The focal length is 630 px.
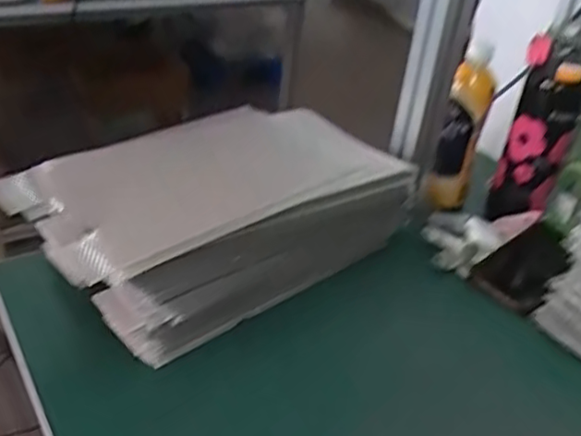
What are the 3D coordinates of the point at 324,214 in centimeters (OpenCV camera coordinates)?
(3.5, -0.3, 64.7)

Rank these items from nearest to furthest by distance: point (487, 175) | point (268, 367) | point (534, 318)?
1. point (268, 367)
2. point (534, 318)
3. point (487, 175)

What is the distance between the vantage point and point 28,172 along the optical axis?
628 mm

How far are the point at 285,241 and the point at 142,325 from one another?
15.8 cm

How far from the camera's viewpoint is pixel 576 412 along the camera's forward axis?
63.4 cm

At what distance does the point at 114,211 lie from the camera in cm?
73.4

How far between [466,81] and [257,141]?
0.929 ft

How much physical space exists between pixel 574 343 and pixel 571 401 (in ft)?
0.20

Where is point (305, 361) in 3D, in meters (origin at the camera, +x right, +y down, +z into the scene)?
(0.014, 0.140, 0.618)

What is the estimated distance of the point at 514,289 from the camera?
0.95 meters

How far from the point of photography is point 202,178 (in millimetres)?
845

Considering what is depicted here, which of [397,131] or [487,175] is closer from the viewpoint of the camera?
[397,131]

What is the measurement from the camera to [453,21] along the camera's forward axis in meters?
0.69

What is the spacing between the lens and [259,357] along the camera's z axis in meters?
0.60

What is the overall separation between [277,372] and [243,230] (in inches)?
5.49

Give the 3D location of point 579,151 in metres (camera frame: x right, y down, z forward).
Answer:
(0.387, -0.088, 0.850)

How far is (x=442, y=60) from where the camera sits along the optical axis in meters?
0.71

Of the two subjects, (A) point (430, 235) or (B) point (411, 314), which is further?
(A) point (430, 235)

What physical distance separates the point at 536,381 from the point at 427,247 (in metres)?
0.20

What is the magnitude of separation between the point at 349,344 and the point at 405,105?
11.56 inches

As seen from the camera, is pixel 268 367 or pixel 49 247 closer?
pixel 268 367

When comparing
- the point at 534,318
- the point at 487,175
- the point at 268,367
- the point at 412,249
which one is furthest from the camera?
the point at 487,175

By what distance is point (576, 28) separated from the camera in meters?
0.81
